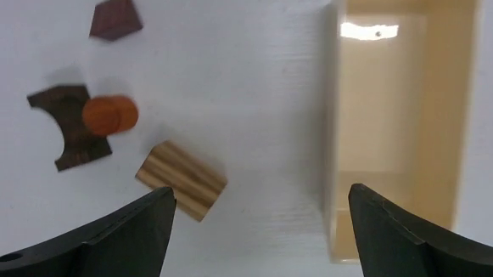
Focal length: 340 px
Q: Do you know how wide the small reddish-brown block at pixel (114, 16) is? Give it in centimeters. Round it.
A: 3
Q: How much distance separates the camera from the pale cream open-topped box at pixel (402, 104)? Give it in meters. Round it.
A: 0.25
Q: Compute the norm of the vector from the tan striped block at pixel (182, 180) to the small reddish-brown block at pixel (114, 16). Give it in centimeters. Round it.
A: 12
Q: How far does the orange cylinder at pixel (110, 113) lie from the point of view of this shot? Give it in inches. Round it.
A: 9
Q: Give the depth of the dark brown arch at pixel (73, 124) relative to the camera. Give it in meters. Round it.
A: 0.26
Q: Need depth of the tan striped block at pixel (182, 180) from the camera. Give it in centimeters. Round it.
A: 24
